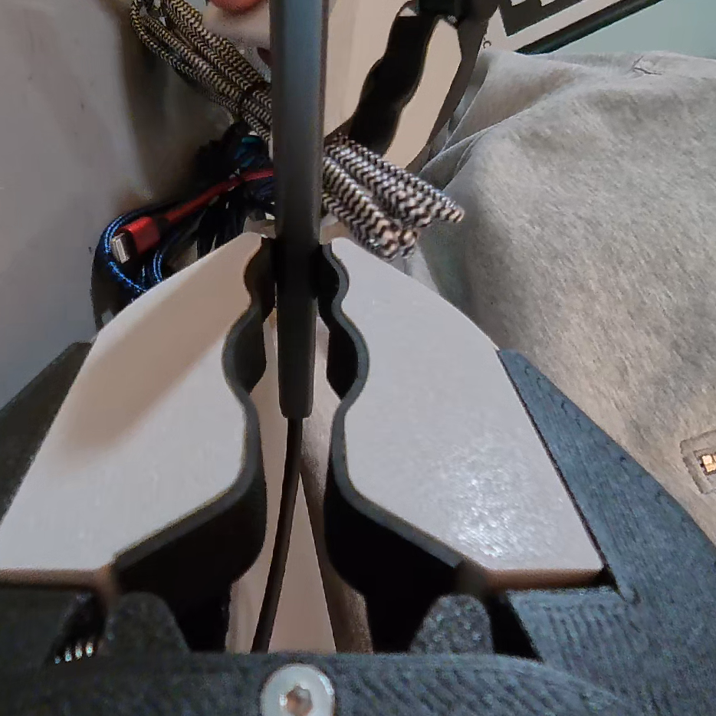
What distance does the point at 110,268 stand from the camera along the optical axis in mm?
151

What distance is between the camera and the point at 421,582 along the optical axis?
0.235 ft

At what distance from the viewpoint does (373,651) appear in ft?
0.858

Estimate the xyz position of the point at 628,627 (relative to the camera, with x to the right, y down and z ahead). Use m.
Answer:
(0.025, 0.025, 0.065)

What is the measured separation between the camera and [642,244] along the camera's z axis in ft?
1.037

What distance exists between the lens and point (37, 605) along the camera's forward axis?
62 mm

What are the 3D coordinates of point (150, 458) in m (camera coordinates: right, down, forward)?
(-0.026, 0.011, 0.076)

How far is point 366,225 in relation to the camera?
0.148 metres

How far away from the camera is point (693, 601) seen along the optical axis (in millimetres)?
68

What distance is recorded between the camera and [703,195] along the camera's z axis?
1.065 ft

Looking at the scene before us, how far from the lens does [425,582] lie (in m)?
0.071
